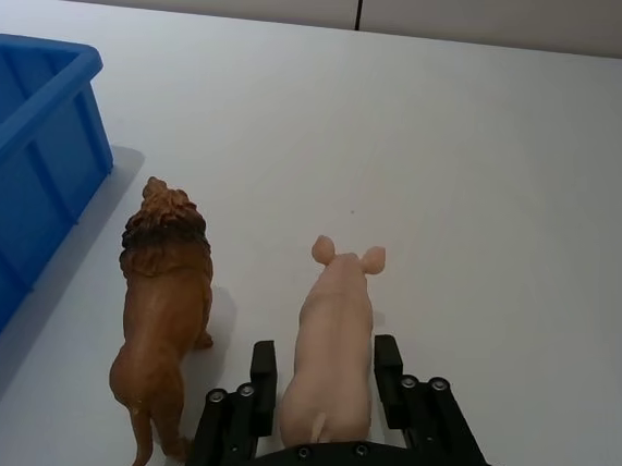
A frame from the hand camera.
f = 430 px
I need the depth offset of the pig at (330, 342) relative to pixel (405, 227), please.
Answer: about -0.107 m
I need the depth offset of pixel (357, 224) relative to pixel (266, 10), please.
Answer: about -0.202 m
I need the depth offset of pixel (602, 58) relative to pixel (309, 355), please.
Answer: about 0.286 m
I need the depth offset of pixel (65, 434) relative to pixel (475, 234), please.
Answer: about -0.094 m
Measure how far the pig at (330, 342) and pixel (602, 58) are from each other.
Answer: about 0.460 m
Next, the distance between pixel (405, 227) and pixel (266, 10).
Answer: about 0.325 m
